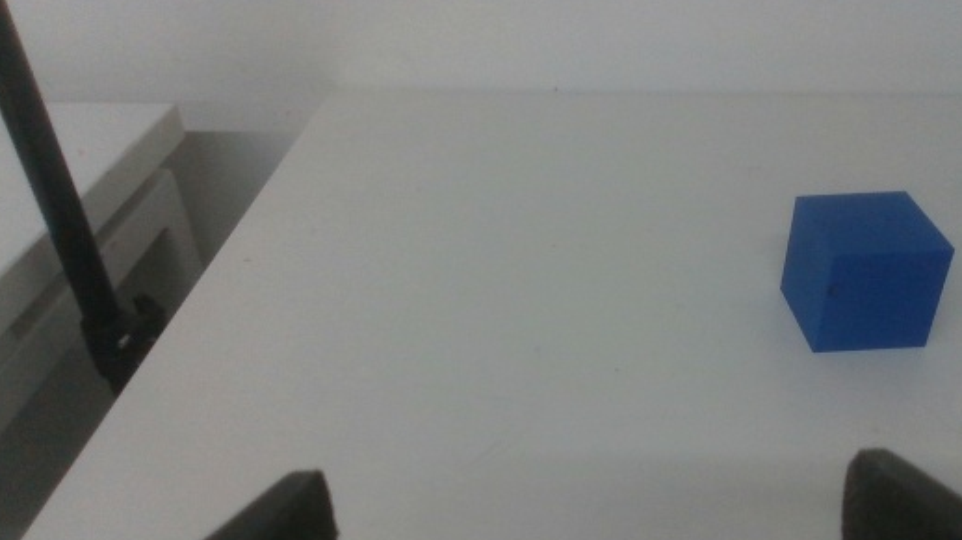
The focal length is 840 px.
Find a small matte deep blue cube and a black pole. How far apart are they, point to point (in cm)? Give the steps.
Small matte deep blue cube: at (870, 253), depth ≈ 33.7 cm
Black pole: at (117, 333), depth ≈ 48.1 cm
Difference across the image ≈ 38.0 cm
Depth difference = 48.1 − 33.7 = 14.4 cm
Distance = √(difference across the image² + depth difference²) = √(38.0² + 14.4²) = 40.6 cm
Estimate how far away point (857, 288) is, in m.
0.347
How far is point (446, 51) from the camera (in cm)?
61.1
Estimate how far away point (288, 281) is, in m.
0.419
